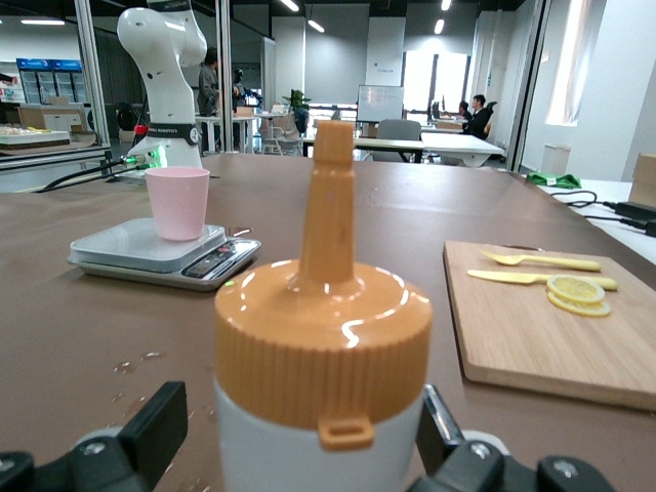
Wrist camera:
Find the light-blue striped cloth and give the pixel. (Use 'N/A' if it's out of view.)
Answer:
N/A
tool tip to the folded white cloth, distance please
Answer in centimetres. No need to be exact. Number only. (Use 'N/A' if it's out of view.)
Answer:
N/A
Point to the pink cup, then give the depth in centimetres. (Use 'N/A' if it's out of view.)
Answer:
(177,201), 47 centimetres
